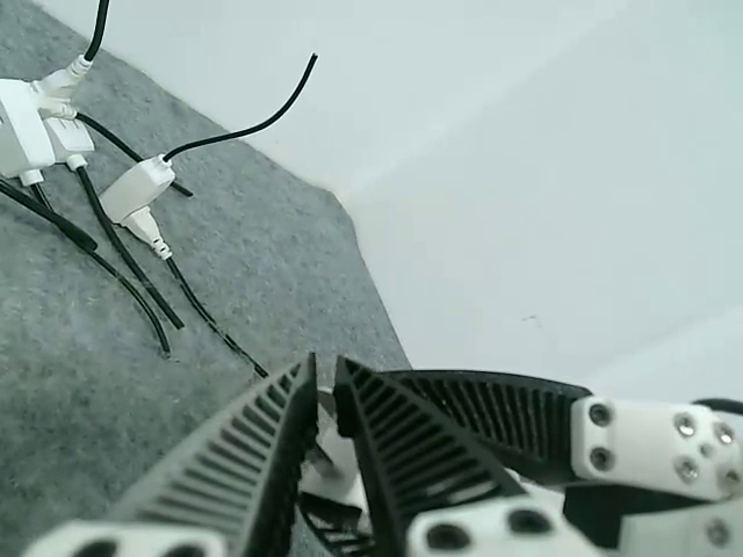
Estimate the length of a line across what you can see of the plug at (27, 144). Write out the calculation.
Physical size ≈ 5.5 cm
Edge pixels: (27, 84), (27, 181)
Size in pixels = 181 - 84 = 97 px
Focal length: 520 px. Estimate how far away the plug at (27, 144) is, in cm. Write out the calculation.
Depth = focal length * physical size / size in pixels = 520 * 5.5 / 97 = 29.5 cm
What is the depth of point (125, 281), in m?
0.33
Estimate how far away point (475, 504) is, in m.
0.07
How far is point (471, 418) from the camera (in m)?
0.14
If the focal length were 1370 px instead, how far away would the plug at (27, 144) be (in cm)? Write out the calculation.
Depth = focal length * physical size / size in pixels = 1370 * 5.5 / 97 = 77.7 cm
